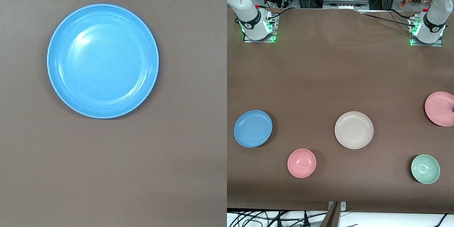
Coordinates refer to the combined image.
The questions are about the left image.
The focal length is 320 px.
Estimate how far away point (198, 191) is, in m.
0.631
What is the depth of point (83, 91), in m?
0.589
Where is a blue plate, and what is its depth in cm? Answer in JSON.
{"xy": [103, 62], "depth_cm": 57.8}
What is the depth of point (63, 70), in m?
0.580
